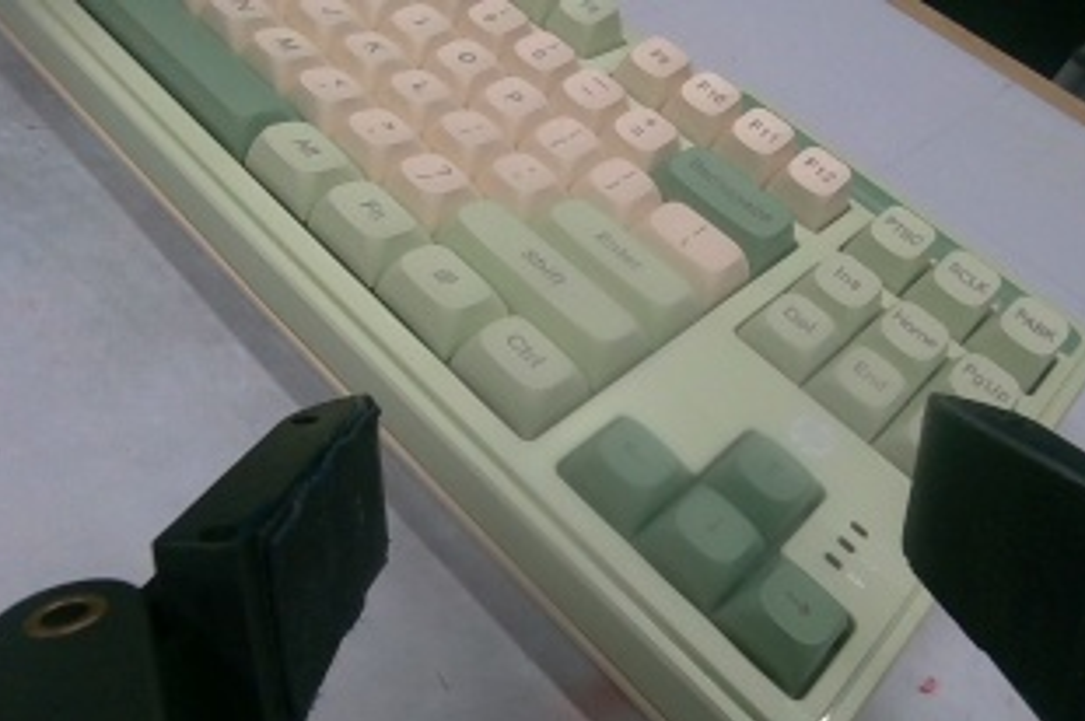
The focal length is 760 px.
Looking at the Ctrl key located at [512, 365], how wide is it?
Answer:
about 22 mm
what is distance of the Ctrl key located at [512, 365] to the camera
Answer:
about 144 mm
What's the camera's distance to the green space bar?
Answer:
about 170 mm
